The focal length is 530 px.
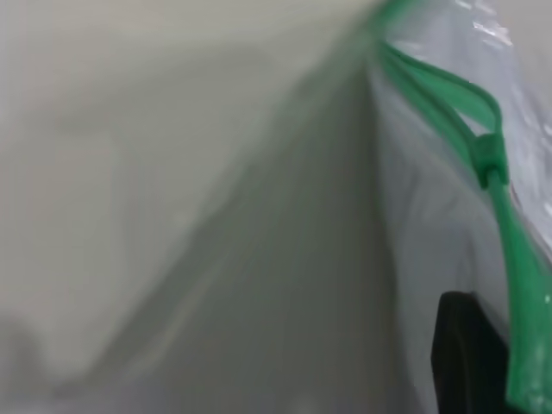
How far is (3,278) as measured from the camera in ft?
0.492

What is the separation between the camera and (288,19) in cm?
25.1

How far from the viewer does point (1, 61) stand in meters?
0.161

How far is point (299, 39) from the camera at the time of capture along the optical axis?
254 mm
